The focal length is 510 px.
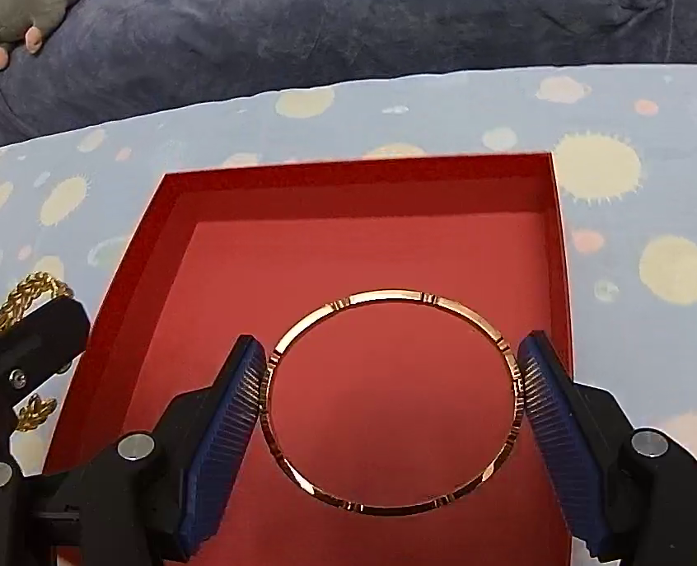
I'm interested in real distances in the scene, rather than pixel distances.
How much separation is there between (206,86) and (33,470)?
0.75 metres

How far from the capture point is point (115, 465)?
7.0 centimetres

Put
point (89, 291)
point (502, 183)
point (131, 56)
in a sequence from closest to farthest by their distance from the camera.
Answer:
point (502, 183) < point (89, 291) < point (131, 56)

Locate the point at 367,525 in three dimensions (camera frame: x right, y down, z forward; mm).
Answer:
(6, 111, 215)

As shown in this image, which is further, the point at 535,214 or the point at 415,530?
the point at 535,214

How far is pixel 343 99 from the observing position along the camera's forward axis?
1.306 ft

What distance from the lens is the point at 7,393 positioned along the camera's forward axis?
11.1 cm

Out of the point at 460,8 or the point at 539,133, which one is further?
the point at 460,8

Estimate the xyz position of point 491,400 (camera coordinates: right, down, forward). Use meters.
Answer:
(0.067, 0.057, 0.233)

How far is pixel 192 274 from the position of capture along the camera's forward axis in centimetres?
32.6

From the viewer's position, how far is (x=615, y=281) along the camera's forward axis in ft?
0.82

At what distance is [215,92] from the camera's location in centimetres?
85.4

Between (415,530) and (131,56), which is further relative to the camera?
(131,56)

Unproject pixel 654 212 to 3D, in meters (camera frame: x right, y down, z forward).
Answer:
(0.182, -0.038, 0.263)

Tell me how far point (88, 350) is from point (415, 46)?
2.258 feet

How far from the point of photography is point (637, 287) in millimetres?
242

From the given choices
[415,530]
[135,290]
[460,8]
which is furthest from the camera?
[460,8]

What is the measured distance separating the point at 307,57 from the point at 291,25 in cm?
6.1

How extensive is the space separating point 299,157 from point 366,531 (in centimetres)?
26.1

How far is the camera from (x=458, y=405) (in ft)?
0.78

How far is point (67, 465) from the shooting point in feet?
0.76

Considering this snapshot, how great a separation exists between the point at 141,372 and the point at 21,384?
0.597 feet

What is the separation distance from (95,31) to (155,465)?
3.411ft
